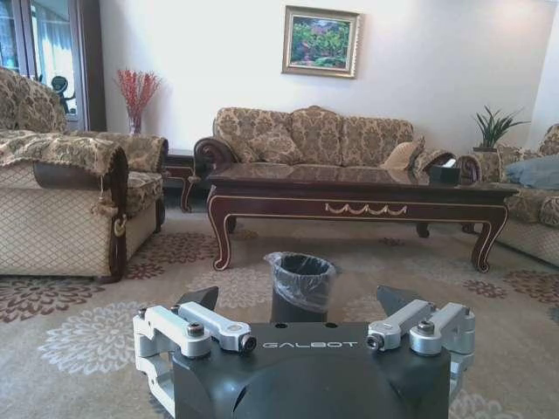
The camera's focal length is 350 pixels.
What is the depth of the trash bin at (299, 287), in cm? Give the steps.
Actual span ≈ 20.6 cm
Edges: (273, 287), (331, 287)
Span in pixels = 331 − 273 = 58 px
Depth = focal length × actual span ÷ span in pixels = 350 × 20.6 ÷ 58 = 124.3 cm
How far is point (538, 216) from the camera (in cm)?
218.9
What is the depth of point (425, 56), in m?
3.726
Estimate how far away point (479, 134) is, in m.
3.988
